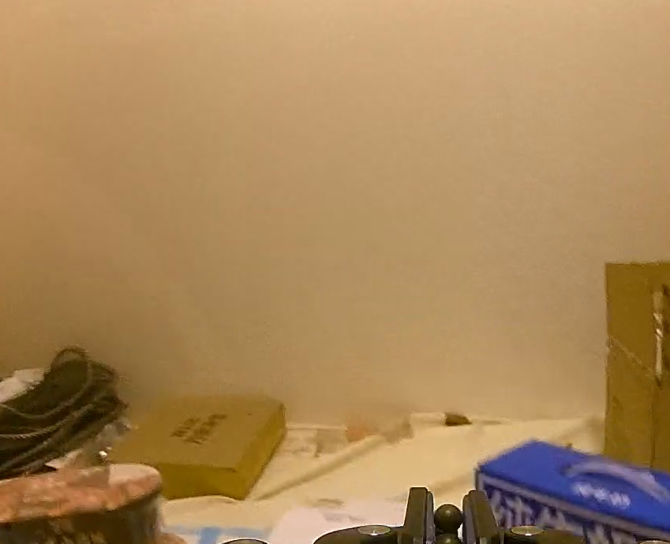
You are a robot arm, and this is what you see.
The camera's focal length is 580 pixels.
Measured from the camera, the spot at (445, 309) is 130cm away.
The depth of the spot at (69, 252) is 141cm.
Relative to the camera, the spot at (455, 359) sits at a depth of 130cm.
From the lens, the spot at (132, 30) is about 134cm away.
The depth of the spot at (67, 473) is 57cm.
In camera coordinates, the spot at (120, 425) has a depth of 124cm.
Measured from the camera, the spot at (542, 263) is 125cm away.
